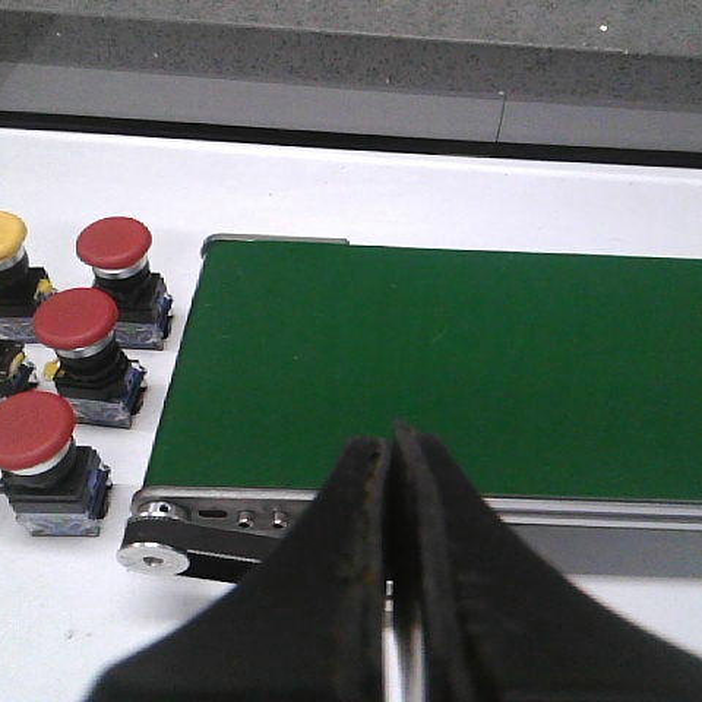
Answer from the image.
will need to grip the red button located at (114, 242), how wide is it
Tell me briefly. About 1.4 inches across.
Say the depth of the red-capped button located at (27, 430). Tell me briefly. Around 11.7 inches.
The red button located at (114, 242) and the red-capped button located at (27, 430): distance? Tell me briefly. Estimated: 4.5 inches.
